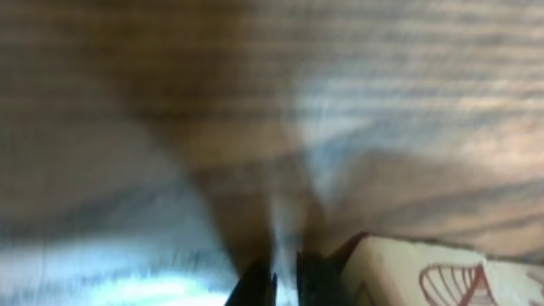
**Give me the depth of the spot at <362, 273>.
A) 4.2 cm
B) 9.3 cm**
B)

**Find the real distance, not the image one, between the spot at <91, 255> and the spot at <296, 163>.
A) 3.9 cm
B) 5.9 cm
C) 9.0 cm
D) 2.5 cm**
A)

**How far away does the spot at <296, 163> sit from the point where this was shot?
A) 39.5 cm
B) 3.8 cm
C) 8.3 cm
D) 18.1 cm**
C)

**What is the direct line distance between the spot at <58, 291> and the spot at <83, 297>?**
0.5 cm

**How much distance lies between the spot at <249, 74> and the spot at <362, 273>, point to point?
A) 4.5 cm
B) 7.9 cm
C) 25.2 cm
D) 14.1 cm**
A)

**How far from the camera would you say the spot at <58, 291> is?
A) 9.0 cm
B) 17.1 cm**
A)

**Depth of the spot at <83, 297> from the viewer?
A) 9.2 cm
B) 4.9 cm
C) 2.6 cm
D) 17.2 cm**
A)

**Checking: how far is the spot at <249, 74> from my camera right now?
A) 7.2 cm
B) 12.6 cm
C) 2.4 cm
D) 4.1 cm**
A)

